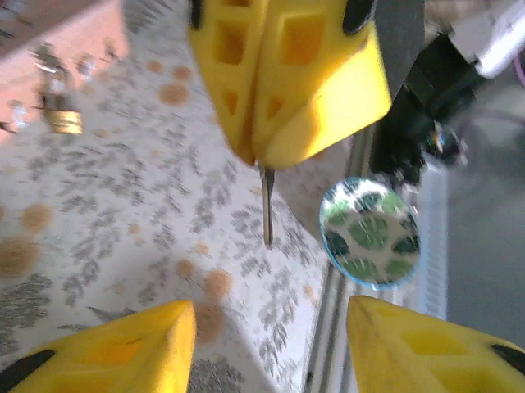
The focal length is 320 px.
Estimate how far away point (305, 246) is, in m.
0.377
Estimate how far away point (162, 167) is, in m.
0.382
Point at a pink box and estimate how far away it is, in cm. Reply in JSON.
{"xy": [50, 24], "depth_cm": 32.9}
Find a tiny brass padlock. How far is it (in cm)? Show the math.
Pixel: (61, 119)
Edge pixels: (52, 75), (67, 132)
Apparent span = √((67 - 52)² + (132 - 75)²) = 59 px
Real span ≈ 6.5 cm
Distance = focal length × real span / apparent span = 320 × 6.5 / 59 = 35.3 cm
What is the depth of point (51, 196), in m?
0.340
